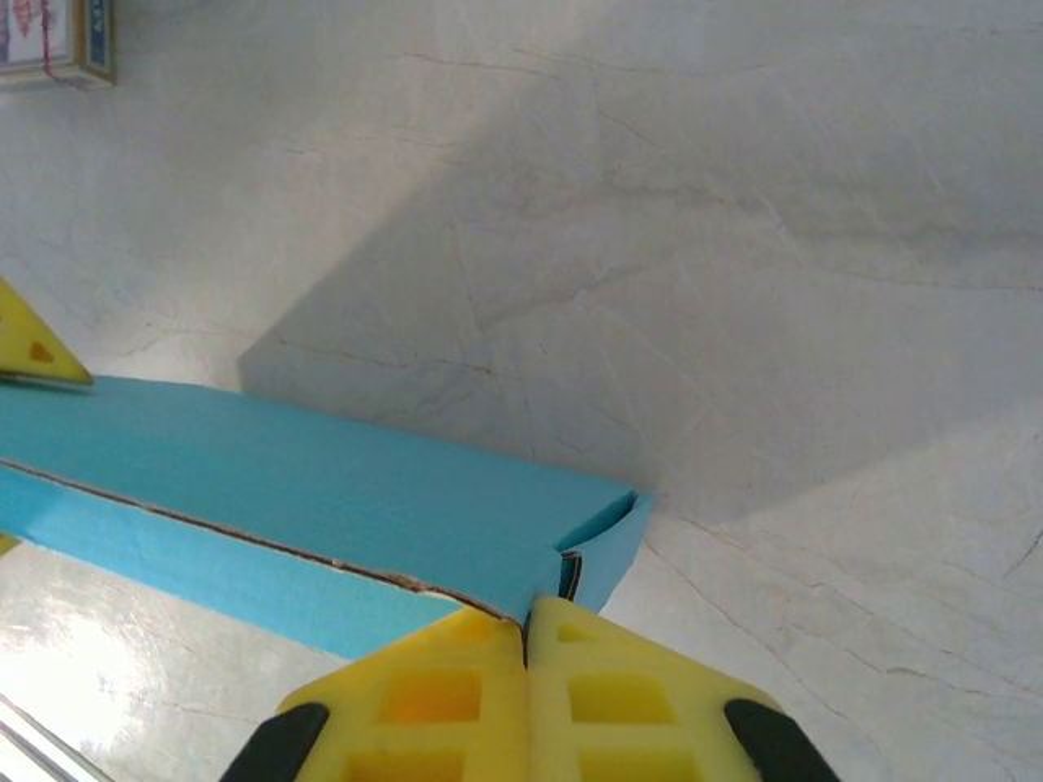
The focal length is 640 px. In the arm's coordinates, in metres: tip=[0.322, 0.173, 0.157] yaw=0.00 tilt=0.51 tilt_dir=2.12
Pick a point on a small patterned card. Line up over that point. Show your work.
Small patterned card: at (57, 39)
Going straight down, the gripper lands at: (636, 479)
Error right in the image ≈ -0.248 m
Error up in the image ≈ 0.190 m
Image right, in the arm's axes = (cos(yaw), sin(yaw)) = (cos(0.00), sin(0.00)) = (1.000, 0.000)
Image up, in the arm's axes = (-sin(yaw), cos(yaw)) = (0.000, 1.000)
Move = error right × image right + error up × image up = -0.248 × (1.000, 0.000) + 0.190 × (0.000, 1.000) = (-0.248, 0.190) m
Goal = tip + move = (0.322, 0.173) + (-0.248, 0.190) = (0.074, 0.363) m
Length of the move = √((-0.248)² + 0.190²) = 0.312 m
Already lined up (within 0.02 m)? 0.312 ≥ 0.02, so no
